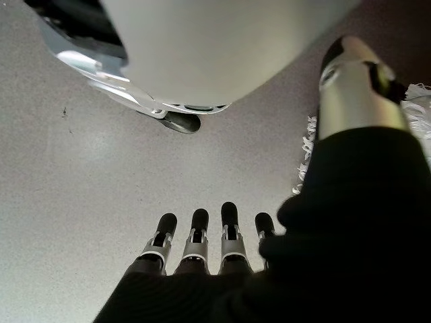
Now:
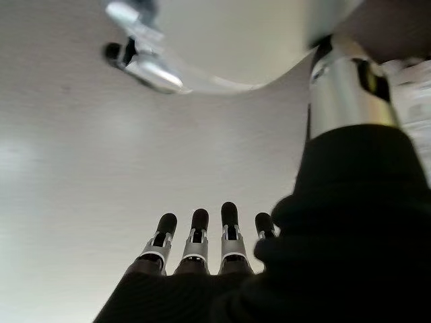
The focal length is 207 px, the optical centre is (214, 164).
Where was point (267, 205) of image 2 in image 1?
[264, 210]
